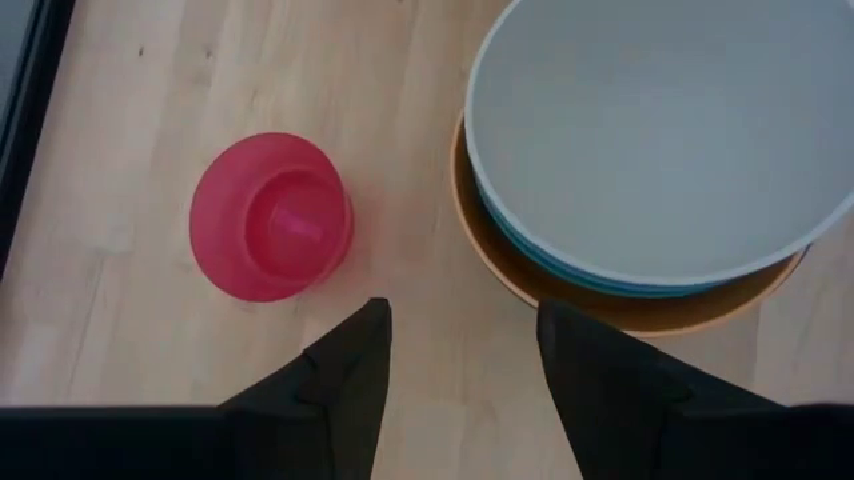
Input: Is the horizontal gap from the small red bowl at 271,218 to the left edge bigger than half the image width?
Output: No
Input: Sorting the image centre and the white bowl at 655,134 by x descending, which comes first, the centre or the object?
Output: The object
